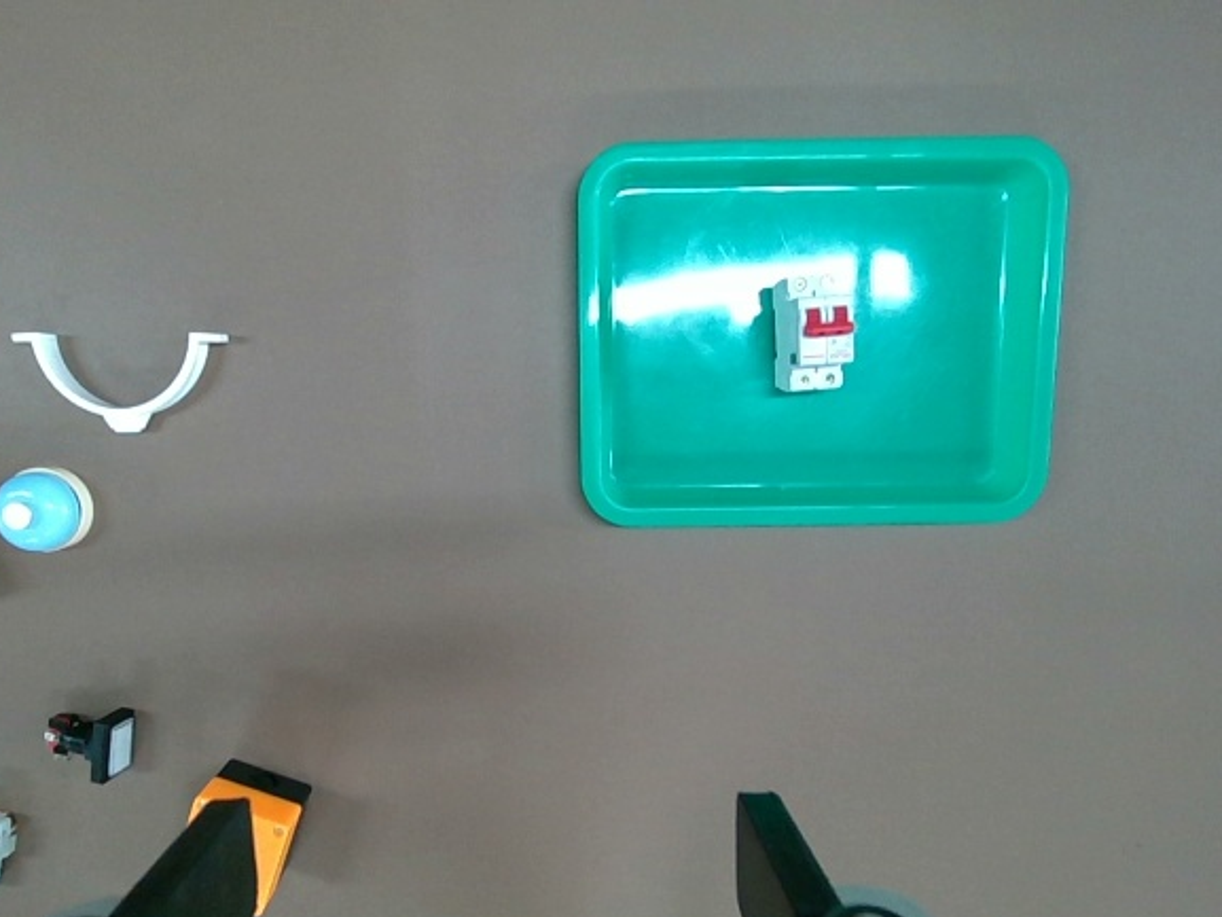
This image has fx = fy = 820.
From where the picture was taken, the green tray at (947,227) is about 58.0 cm away.
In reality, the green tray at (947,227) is 33.3 cm wide.
